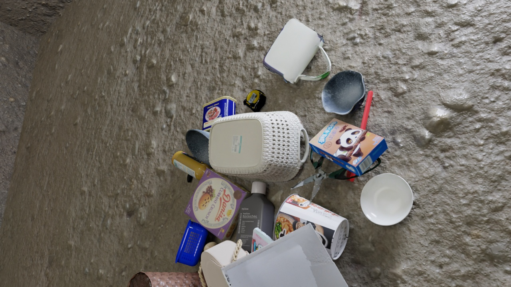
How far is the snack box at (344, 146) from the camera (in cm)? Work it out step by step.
Edge pixels: (321, 129), (376, 159)
Actual span ≈ 13.5 cm
Apparent span = sqrt((376 - 321)^2 + (159 - 129)^2) = 63 px
Focal length ≈ 370 px
Distance = focal length * actual span / apparent span = 370 * 13.5 / 63 = 79.3 cm
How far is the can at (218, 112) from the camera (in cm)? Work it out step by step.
Edge pixels: (202, 123), (236, 100)
Actual span ≈ 12.5 cm
Apparent span = sqrt((236 - 202)^2 + (123 - 100)^2) = 41 px
Distance = focal length * actual span / apparent span = 370 * 12.5 / 41 = 112.8 cm
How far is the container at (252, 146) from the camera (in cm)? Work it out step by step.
Edge pixels: (208, 146), (309, 146)
Actual span ≈ 25.7 cm
Apparent span = 309 - 208 = 101 px
Distance = focal length * actual span / apparent span = 370 * 25.7 / 101 = 94.1 cm
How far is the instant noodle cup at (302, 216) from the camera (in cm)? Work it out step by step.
Edge pixels: (276, 215), (347, 239)
Actual span ≈ 15.9 cm
Apparent span = sqrt((347 - 276)^2 + (239 - 215)^2) = 75 px
Distance = focal length * actual span / apparent span = 370 * 15.9 / 75 = 78.4 cm
